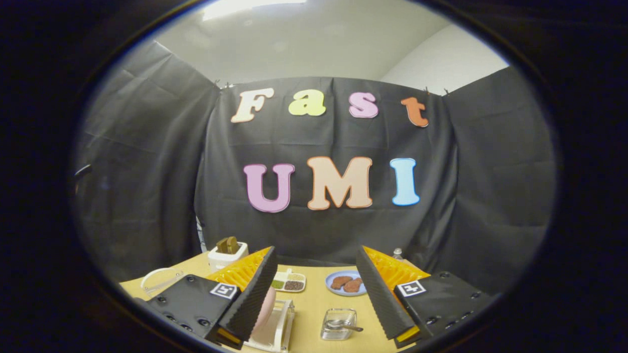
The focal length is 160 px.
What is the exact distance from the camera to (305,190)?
0.86 metres

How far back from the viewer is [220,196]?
0.88m

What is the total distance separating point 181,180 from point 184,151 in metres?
0.21

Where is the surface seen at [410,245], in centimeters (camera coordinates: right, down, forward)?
(57.6, 46.8, 77.1)

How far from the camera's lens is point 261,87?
3.216ft

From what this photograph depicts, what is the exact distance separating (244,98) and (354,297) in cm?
142.6

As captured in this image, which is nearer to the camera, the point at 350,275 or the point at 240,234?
the point at 350,275

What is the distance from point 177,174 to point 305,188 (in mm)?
804

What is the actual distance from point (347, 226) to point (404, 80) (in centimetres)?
191.5

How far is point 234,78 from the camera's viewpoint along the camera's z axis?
1702 millimetres

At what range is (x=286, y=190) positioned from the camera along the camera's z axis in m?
0.86

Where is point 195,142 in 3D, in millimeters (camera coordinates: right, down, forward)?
(-788, -269, 859)

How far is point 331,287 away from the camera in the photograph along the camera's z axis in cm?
49.9

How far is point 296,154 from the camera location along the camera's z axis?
0.89 m

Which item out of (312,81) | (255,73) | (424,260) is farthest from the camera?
(255,73)

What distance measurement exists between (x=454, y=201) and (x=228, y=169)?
57.15 inches

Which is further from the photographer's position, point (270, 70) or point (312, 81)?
point (270, 70)

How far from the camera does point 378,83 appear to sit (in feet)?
3.06

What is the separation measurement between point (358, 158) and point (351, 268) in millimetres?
662

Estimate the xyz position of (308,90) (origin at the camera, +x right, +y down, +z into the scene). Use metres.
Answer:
(-0.037, -0.661, 0.951)

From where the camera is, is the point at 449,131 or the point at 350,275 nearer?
the point at 350,275

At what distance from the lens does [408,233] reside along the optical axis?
78.0cm

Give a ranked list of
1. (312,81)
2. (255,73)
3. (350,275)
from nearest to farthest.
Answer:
(350,275)
(312,81)
(255,73)
